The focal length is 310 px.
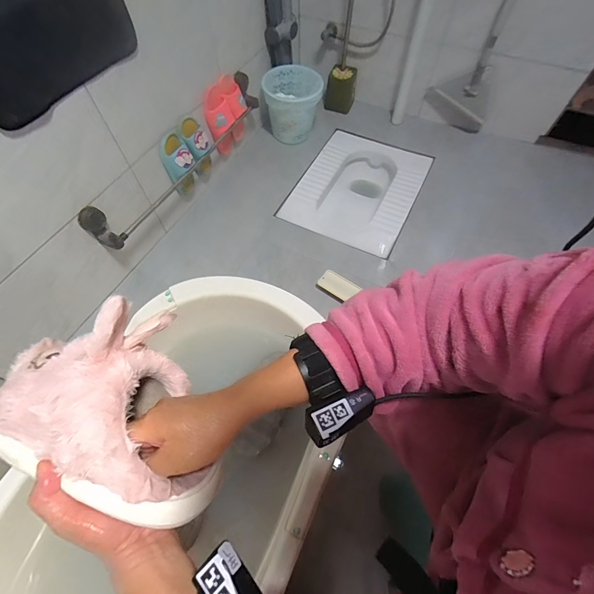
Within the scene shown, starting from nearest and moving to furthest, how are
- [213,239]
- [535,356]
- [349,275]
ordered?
[535,356] → [349,275] → [213,239]

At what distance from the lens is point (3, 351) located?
0.716m

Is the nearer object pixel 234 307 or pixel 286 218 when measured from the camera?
pixel 234 307

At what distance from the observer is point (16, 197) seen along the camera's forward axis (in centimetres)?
65.1

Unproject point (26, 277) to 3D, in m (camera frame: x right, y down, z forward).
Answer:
(-0.635, -0.047, 0.730)

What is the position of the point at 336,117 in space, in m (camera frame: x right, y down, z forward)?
(0.178, -0.805, 1.406)

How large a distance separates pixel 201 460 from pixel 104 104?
2.711 feet

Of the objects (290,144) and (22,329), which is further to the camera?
(290,144)

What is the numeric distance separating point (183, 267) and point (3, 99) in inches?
22.71

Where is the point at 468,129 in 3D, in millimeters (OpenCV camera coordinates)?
(714, -697, 1311)

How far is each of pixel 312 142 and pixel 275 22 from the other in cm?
43.2

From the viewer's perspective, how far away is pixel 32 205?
0.682 metres

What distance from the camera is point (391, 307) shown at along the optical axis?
0.312 meters

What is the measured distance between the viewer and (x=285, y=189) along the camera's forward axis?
4.089ft

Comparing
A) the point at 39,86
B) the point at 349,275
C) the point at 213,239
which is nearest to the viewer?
the point at 39,86

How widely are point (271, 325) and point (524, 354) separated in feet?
1.936

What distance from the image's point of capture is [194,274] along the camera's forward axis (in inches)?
41.17

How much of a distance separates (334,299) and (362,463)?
436 millimetres

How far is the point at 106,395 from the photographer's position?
281 mm

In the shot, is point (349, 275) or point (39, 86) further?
point (349, 275)

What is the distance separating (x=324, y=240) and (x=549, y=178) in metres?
0.870

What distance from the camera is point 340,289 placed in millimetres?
939

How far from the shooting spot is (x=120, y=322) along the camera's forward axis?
12.34 inches
